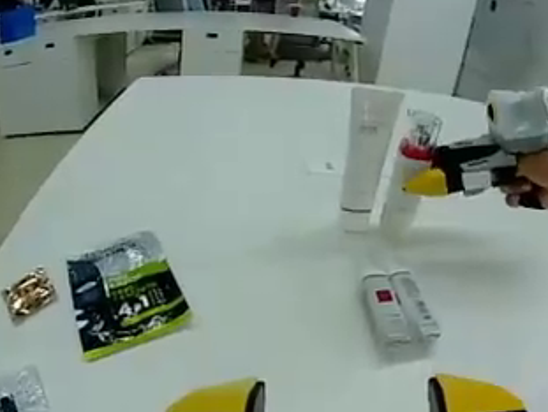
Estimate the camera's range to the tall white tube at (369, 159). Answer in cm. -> About 41.2 cm.
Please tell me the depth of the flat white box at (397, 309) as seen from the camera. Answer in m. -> About 0.327 m.
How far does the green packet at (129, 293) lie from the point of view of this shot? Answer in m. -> About 0.362 m.
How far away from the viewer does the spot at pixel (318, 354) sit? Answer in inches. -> About 12.4 in.
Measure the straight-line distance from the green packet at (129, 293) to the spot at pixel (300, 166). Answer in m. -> About 0.353 m.
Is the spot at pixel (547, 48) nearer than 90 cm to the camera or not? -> Nope.
